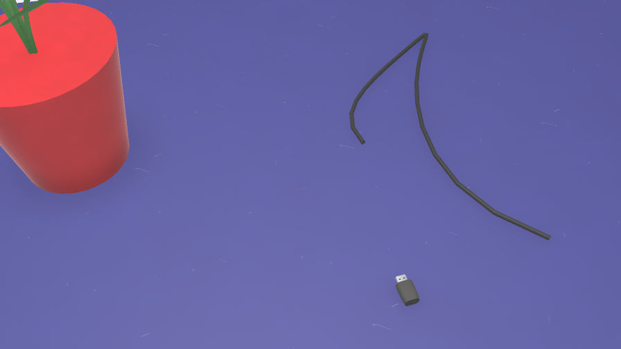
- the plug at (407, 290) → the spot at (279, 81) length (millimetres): 280
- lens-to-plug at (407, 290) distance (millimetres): 525
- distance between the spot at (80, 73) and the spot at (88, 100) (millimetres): 22
